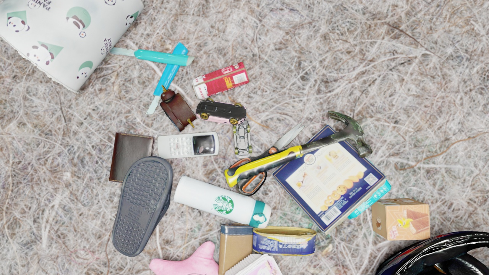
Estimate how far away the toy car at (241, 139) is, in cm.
84.2
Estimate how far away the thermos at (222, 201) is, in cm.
82.2
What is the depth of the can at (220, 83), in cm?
83.7
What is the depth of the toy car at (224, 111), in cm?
83.8
